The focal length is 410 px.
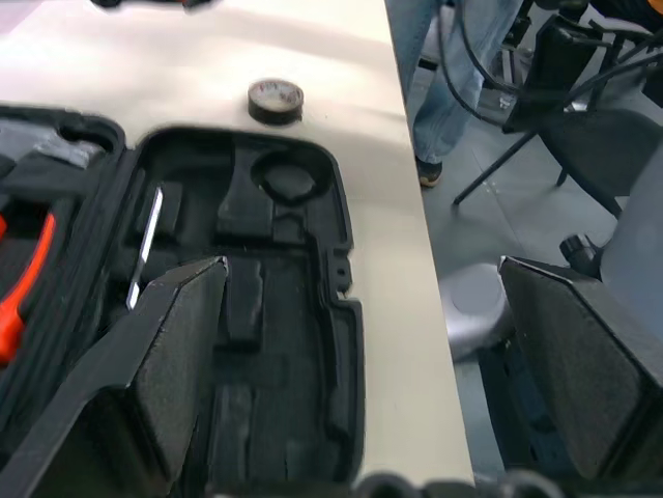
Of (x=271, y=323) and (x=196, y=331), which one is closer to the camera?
(x=196, y=331)

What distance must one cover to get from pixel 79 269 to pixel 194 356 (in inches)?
6.51

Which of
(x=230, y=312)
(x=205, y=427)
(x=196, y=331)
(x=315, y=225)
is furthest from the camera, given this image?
(x=315, y=225)

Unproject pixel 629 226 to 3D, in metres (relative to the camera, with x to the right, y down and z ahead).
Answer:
(0.205, -0.016, 0.280)

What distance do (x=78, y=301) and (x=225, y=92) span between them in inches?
9.67

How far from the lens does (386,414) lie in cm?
21.9

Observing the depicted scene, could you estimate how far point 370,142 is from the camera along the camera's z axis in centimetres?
37.2

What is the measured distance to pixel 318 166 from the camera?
0.30 metres

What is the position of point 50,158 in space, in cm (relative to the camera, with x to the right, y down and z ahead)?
(-18.3, -5.9, 26.3)

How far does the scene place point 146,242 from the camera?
0.23 m

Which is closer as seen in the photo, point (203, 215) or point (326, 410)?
point (326, 410)

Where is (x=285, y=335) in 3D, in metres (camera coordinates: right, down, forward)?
(-0.026, 0.048, 0.229)

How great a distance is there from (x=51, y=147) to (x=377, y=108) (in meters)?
0.28

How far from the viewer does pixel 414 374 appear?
23.6cm

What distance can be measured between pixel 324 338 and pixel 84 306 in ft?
0.40

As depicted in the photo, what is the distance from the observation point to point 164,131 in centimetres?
28.8

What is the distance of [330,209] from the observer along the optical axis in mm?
275

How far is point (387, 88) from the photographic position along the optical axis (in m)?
0.44

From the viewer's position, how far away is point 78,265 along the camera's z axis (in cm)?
21.1

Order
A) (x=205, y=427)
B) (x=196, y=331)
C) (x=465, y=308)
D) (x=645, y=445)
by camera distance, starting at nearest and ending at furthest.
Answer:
(x=645, y=445) < (x=196, y=331) < (x=205, y=427) < (x=465, y=308)

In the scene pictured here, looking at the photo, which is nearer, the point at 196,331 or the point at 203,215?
the point at 196,331

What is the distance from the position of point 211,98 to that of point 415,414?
307 mm

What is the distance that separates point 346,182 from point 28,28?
0.33m
